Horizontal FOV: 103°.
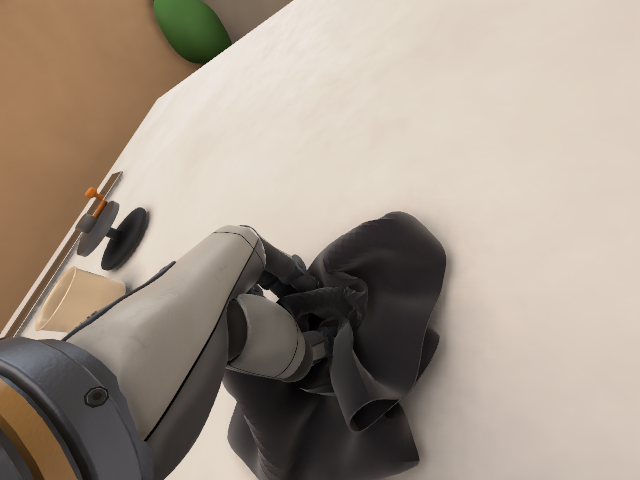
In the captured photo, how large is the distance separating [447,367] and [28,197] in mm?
1669

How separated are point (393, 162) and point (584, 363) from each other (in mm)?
181

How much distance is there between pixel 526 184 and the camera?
6.44 inches

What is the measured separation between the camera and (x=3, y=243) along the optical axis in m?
1.066

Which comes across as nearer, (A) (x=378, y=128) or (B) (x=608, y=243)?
(B) (x=608, y=243)

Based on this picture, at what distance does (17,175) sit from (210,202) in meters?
1.306

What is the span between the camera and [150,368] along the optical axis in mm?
62

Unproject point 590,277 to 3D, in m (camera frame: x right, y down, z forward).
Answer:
(0.136, 0.019, 0.129)

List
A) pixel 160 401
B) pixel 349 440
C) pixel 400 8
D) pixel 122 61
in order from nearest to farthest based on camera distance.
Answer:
pixel 160 401 < pixel 349 440 < pixel 400 8 < pixel 122 61

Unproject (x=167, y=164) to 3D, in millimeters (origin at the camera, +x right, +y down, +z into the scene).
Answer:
(-388, -192, 650)

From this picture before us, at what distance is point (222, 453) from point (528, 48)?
0.407 metres

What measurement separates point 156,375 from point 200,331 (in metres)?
0.015

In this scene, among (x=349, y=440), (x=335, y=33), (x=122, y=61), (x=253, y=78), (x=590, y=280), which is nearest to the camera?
(x=590, y=280)

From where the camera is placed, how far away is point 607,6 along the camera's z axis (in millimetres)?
184

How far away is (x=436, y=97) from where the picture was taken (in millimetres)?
238

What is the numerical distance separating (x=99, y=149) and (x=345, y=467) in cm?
169.2

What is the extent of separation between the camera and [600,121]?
0.510 ft

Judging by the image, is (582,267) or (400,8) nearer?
(582,267)

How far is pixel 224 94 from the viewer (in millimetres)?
633

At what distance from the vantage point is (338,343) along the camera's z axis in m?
0.150

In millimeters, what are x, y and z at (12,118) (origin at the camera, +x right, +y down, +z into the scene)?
(-1274, -503, 1058)

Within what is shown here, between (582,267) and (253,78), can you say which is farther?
(253,78)

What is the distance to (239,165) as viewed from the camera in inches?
16.21
